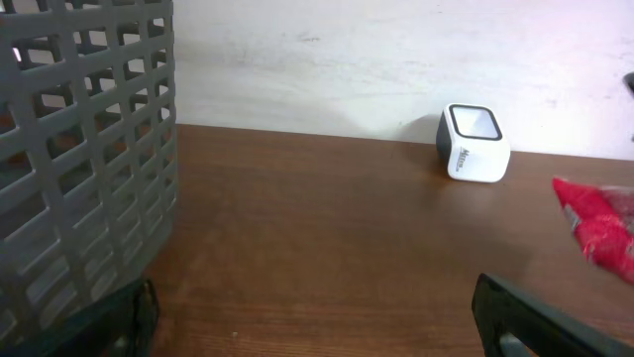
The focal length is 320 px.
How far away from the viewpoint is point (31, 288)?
17.7cm

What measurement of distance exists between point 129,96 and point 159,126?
0.172ft

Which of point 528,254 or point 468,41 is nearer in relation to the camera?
point 528,254

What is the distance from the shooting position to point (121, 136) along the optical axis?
0.748 ft

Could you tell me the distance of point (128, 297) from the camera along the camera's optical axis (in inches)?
3.21

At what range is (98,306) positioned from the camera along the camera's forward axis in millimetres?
73

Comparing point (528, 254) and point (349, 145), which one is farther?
point (349, 145)

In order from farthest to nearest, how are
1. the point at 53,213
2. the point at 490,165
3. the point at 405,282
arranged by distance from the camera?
1. the point at 490,165
2. the point at 405,282
3. the point at 53,213

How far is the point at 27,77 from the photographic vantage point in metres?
0.146

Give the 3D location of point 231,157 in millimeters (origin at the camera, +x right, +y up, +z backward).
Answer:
(-143, 37, -530)

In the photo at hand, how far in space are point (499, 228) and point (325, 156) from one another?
0.932 ft

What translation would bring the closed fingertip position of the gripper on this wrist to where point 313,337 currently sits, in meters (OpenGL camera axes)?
(-0.003, -0.098, -0.172)

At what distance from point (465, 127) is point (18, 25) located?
527 mm

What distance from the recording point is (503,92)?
0.582m

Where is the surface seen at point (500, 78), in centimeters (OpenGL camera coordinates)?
(32.6, 18.0, -57.0)

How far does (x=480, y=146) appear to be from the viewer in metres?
0.485

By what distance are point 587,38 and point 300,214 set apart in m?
0.563

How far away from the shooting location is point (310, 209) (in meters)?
0.420

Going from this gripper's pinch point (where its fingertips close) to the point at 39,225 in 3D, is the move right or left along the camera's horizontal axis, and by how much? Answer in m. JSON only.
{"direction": "left", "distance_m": 0.145}

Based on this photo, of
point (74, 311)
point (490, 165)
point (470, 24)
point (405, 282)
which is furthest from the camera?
point (470, 24)

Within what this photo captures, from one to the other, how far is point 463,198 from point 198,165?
402 mm

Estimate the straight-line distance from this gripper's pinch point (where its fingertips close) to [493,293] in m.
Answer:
0.049

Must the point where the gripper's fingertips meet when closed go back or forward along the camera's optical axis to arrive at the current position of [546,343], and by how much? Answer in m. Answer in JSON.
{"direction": "back", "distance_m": 0.029}

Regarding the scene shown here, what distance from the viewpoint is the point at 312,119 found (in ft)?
2.051

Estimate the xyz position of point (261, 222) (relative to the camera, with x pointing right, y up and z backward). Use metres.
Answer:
(-0.069, -0.052, -0.392)

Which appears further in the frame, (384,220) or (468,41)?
(468,41)

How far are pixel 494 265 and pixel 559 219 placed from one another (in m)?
0.164
